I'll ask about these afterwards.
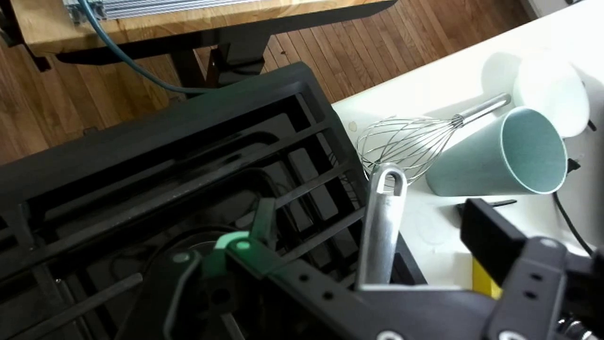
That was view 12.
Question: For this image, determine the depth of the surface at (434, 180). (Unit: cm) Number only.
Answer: 42.5

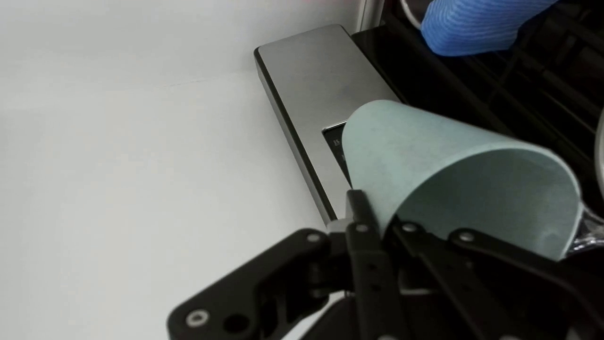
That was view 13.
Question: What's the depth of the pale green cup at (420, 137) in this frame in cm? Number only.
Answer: 15.3

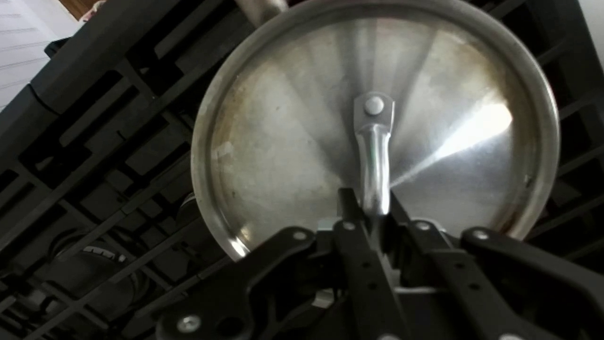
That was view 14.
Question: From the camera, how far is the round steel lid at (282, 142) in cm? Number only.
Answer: 18.6

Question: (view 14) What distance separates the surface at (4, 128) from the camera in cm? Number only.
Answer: 29.4

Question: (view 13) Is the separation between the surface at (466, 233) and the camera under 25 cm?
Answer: yes

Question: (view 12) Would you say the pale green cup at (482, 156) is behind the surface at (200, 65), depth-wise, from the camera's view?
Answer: no

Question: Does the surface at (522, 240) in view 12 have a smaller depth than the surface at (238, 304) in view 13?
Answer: no

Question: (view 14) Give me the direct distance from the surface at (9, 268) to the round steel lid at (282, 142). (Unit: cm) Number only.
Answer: 44.4

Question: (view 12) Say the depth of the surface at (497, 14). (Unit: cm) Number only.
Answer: 198.1

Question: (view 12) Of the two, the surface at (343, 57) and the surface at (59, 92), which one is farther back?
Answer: surface at (343, 57)

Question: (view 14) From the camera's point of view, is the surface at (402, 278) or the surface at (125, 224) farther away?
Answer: surface at (125, 224)

